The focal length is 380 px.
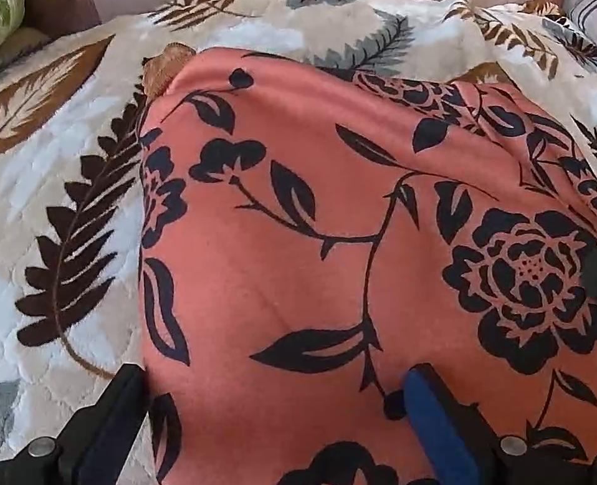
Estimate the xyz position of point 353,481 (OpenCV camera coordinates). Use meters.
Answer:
(0.016, 0.065, 0.089)

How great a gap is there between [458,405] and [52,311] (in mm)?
175

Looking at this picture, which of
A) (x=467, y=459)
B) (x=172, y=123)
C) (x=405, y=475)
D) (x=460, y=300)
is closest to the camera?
(x=467, y=459)

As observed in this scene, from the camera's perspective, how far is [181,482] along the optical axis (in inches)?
3.51

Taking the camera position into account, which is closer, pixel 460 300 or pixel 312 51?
pixel 460 300

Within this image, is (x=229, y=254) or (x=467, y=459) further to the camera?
(x=229, y=254)

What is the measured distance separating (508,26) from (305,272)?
44.2 cm

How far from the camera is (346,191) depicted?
0.435ft

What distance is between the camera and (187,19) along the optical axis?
1.007 ft

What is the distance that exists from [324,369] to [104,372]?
10.2 centimetres

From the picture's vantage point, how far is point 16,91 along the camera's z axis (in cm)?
25.4

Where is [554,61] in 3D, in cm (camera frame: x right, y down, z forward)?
(26.4, -18.8, 29.4)

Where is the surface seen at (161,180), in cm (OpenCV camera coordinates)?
(-5.1, -2.4, 13.6)

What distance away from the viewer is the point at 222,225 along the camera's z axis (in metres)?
0.118

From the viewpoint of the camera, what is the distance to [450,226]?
134 millimetres

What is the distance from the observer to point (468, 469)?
0.219 ft

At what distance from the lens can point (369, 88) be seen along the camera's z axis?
181 millimetres

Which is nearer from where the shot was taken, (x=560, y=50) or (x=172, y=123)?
(x=172, y=123)

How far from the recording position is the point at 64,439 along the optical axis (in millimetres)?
69

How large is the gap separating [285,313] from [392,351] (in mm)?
34

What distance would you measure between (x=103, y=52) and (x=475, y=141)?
30.9cm

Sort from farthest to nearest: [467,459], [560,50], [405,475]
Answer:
[560,50]
[405,475]
[467,459]

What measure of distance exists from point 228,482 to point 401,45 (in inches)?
12.99
